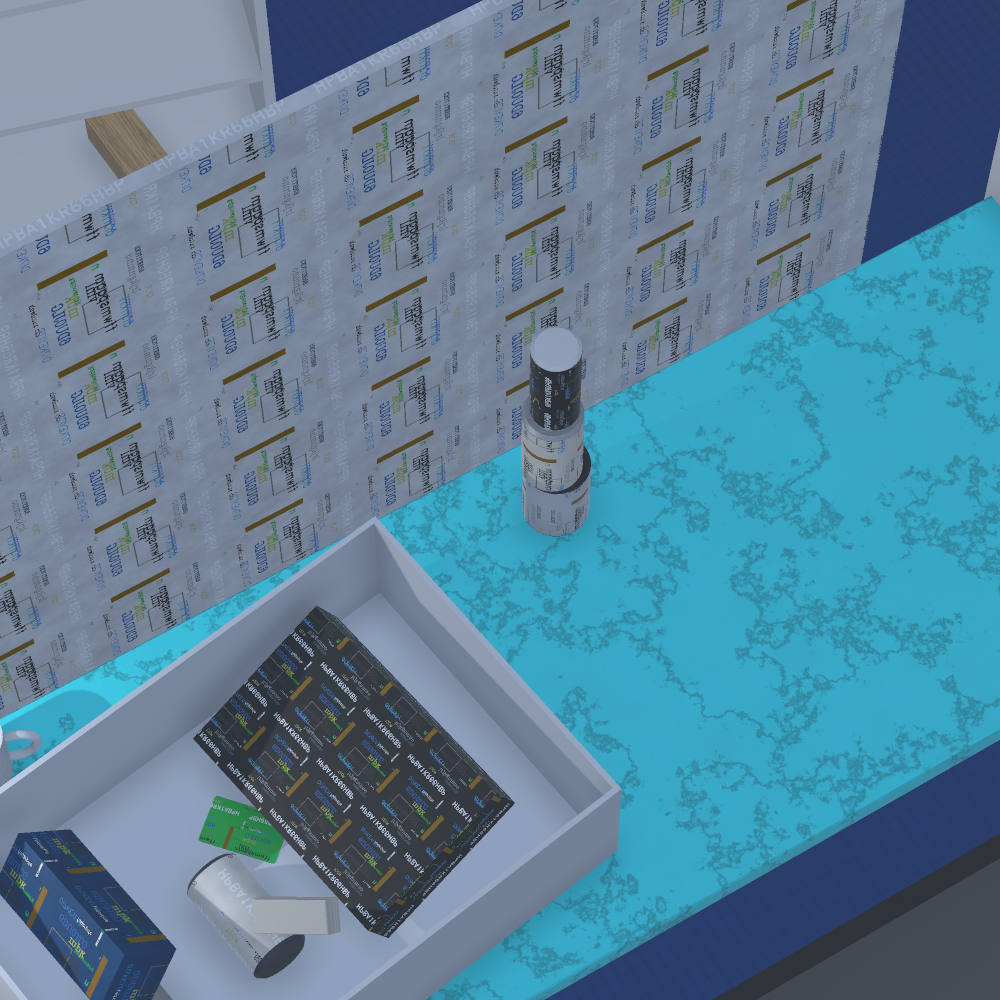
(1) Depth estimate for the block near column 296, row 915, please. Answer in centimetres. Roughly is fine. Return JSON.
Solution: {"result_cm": 356}
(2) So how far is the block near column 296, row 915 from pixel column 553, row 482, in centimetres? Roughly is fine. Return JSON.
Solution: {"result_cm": 55}
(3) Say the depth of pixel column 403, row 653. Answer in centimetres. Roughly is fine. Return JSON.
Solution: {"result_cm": 382}
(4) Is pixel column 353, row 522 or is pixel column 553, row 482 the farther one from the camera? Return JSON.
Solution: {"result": "pixel column 353, row 522"}
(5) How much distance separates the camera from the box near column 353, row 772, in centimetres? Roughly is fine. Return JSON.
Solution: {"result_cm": 365}
